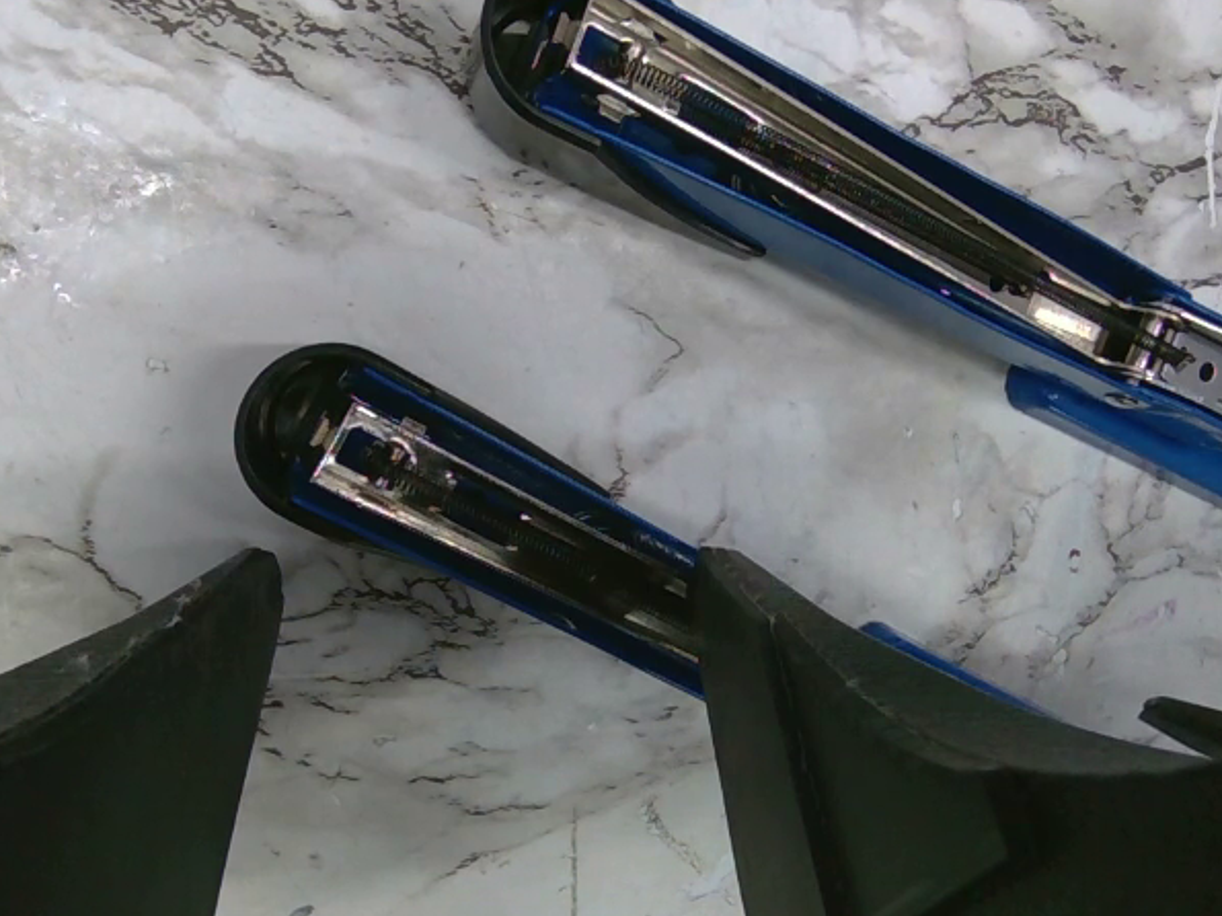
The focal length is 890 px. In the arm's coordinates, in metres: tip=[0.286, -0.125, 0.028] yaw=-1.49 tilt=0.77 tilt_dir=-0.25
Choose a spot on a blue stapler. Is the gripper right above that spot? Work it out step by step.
Blue stapler: at (623, 95)
Spot straight below the gripper: (488, 568)
Offset right in the picture ≈ 0.017 m
Offset up in the picture ≈ 0.074 m
Picture right, in the arm's axes = (cos(yaw), sin(yaw)) = (cos(-1.49), sin(-1.49)) = (0.081, -0.997)
Picture up, in the arm's axes = (-sin(yaw), cos(yaw)) = (0.997, 0.081)
Move = offset right × picture right + offset up × picture up = 0.017 × (0.081, -0.997) + 0.074 × (0.997, 0.081) = (0.075, -0.011) m
Goal = tip + move = (0.286, -0.125) + (0.075, -0.011) = (0.361, -0.136) m
Distance to move = √(0.075² + (-0.011)²) = 0.076 m
Lined up (within 0.02 m)? 0.076 ≥ 0.02, so no
